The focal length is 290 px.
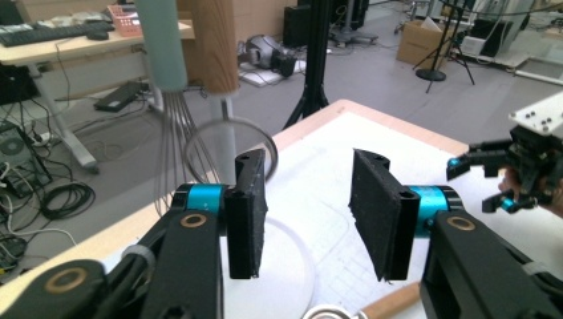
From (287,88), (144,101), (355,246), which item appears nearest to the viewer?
(355,246)

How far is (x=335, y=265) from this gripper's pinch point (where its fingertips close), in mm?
347

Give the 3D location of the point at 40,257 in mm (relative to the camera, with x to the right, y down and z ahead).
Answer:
(-942, 383, 1118)

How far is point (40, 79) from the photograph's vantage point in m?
1.448

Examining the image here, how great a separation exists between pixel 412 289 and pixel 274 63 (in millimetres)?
2399

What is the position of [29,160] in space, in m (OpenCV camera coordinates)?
(-1.179, 0.004, 1.338)

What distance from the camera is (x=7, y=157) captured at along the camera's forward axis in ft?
4.150

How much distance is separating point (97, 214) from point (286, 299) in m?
1.243

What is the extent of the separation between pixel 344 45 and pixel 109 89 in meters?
2.482

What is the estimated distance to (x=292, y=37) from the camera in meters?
3.163

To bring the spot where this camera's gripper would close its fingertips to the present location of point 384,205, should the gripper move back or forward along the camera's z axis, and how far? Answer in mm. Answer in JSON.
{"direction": "back", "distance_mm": 30}

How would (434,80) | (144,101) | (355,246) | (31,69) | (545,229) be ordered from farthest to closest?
1. (434,80)
2. (144,101)
3. (31,69)
4. (545,229)
5. (355,246)

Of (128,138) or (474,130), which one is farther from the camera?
(474,130)

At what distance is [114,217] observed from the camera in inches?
50.37

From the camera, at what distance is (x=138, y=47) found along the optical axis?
69.80 inches

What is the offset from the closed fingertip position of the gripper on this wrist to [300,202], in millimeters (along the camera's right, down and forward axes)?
(25, 71, 406)

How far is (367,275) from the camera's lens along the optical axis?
409 mm

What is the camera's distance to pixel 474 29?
9.851 ft

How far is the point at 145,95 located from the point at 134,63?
0.413 m

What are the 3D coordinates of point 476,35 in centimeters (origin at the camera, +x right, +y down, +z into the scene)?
(204.0, -130.1, 299.9)

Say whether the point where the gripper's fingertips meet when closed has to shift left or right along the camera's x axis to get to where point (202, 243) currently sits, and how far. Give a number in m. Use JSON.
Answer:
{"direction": "left", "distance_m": 0.027}

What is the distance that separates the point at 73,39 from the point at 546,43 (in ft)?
14.610

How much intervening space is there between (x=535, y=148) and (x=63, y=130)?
203.5cm

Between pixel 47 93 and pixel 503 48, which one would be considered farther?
pixel 503 48

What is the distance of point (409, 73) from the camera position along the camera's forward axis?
8.903 ft

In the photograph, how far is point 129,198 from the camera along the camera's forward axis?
1369 millimetres

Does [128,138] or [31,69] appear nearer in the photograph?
[31,69]
